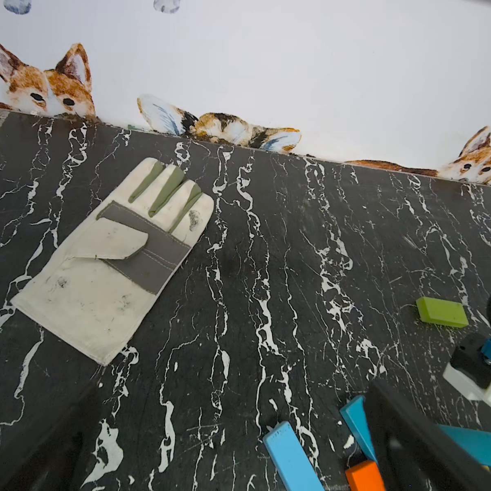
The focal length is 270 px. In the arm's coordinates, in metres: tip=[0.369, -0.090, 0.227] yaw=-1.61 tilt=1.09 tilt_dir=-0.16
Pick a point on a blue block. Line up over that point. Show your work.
Blue block: at (295, 469)
Going straight down, the gripper lands at: (186, 425)
Offset right in the picture ≈ 0.101 m
Offset up in the picture ≈ -0.032 m
Picture right, in the arm's axes = (cos(yaw), sin(yaw)) = (cos(-1.61), sin(-1.61)) = (-0.039, -0.999)
Picture up, in the arm's axes = (-sin(yaw), cos(yaw)) = (0.999, -0.039)
Move = offset right × picture right + offset up × picture up = 0.101 × (-0.039, -0.999) + (-0.032) × (0.999, -0.039) = (-0.036, -0.100) m
Target = tip + move = (0.369, -0.090) + (-0.036, -0.100) = (0.333, -0.190) m
Length of the move = √((-0.036)² + (-0.100)²) = 0.106 m
Lined up already (within 0.02 m)? 0.106 ≥ 0.02, so no
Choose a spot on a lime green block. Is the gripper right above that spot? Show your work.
Lime green block: at (444, 312)
Going straight down, the gripper lands at: (186, 425)
Offset right in the picture ≈ 0.337 m
Offset up in the picture ≈ 0.123 m
Picture right, in the arm's axes = (cos(yaw), sin(yaw)) = (cos(-1.61), sin(-1.61)) = (-0.039, -0.999)
Picture up, in the arm's axes = (-sin(yaw), cos(yaw)) = (0.999, -0.039)
Move = offset right × picture right + offset up × picture up = 0.337 × (-0.039, -0.999) + 0.123 × (0.999, -0.039) = (0.110, -0.341) m
Target = tip + move = (0.369, -0.090) + (0.110, -0.341) = (0.479, -0.431) m
Length of the move = √(0.110² + (-0.341)²) = 0.358 m
Lined up (within 0.02 m)? 0.358 ≥ 0.02, so no
